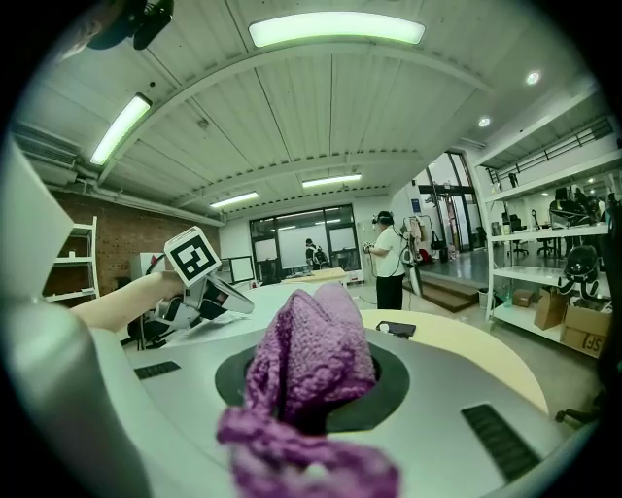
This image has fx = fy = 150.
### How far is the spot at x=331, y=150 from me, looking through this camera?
Roughly 2330 mm.

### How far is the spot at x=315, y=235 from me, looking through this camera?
Roughly 4743 mm.

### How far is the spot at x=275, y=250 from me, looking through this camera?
Roughly 4741 mm.

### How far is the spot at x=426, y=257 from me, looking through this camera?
Roughly 3812 mm.

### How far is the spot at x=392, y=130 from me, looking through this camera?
Roughly 1838 mm.

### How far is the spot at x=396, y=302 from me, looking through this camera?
Roughly 1757 mm.

